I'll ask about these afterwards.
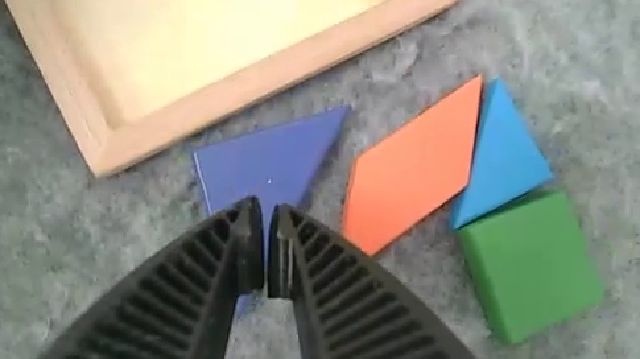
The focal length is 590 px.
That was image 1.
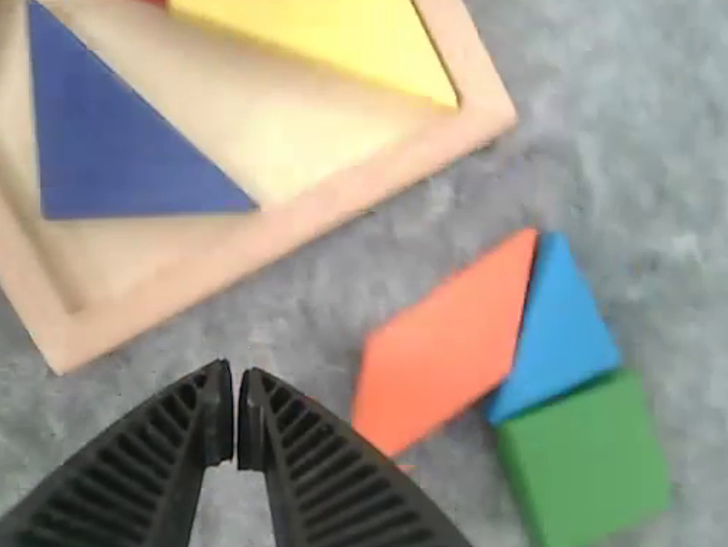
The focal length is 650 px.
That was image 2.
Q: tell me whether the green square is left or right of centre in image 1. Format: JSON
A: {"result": "right"}
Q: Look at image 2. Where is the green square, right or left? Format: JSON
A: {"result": "right"}
